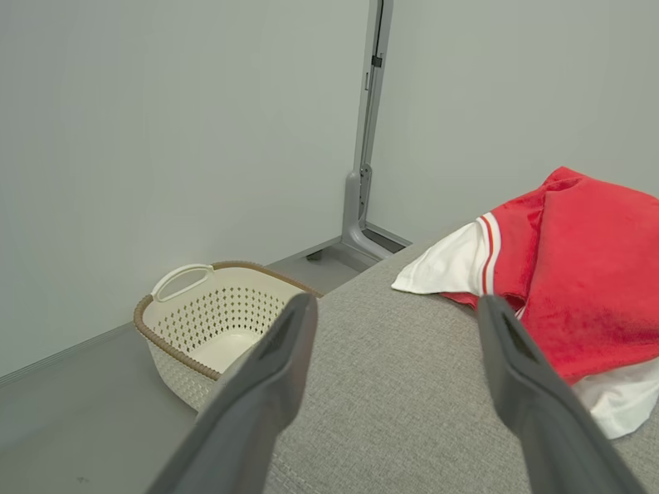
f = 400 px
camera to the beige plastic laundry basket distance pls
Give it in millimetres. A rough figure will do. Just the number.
717
